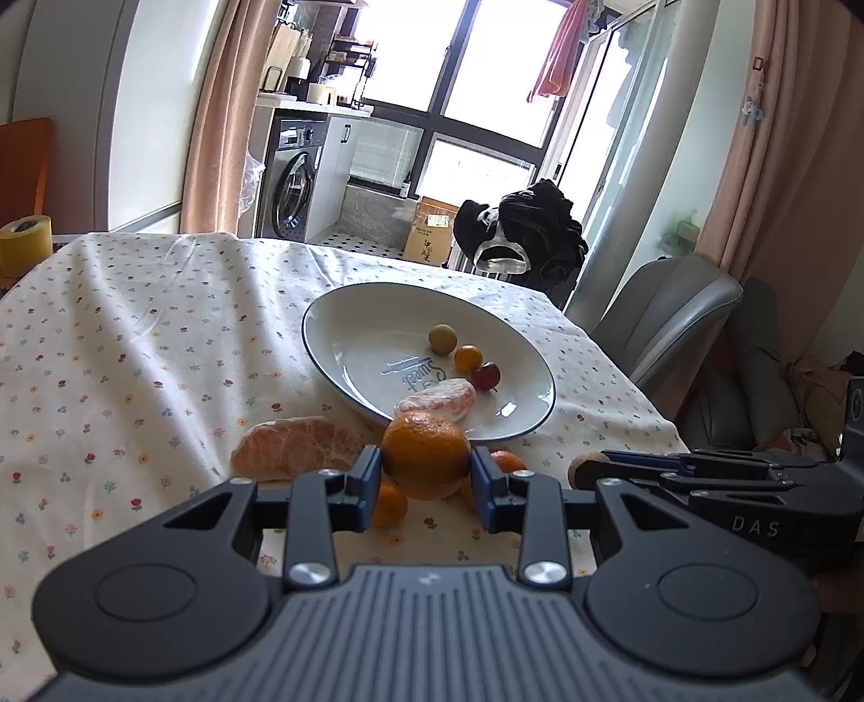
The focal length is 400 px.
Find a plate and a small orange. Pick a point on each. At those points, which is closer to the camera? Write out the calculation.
Plate: pixel (364, 332), depth ≈ 34.7 cm
Small orange: pixel (424, 449), depth ≈ 14.6 cm
Depths: 14.6 < 34.7
Closer: small orange
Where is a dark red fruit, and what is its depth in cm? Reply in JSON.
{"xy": [487, 376], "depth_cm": 33.1}
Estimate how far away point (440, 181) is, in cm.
270.8
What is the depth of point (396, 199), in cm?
267.4
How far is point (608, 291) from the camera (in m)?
1.298
